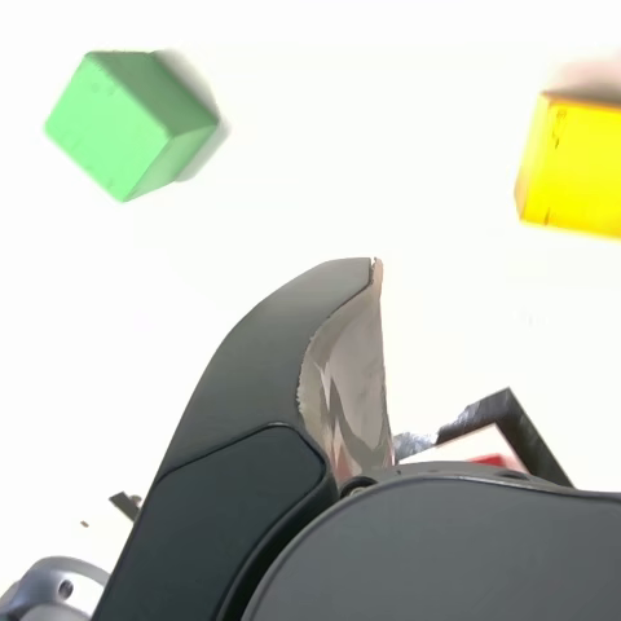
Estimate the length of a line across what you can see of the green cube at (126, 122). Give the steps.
Real size ≈ 5.7 cm
Endpoints: (82, 169), (174, 71)
Apparent size = sqrt((174 - 82)^2 + (169 - 71)^2) = 134 px
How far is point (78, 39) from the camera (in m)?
0.21
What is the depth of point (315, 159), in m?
0.22
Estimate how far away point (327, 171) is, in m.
0.22
